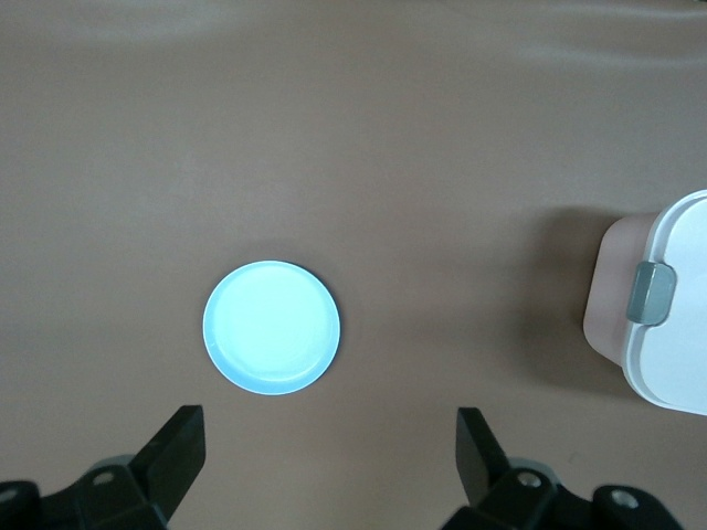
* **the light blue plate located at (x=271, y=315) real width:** 7.3 inches
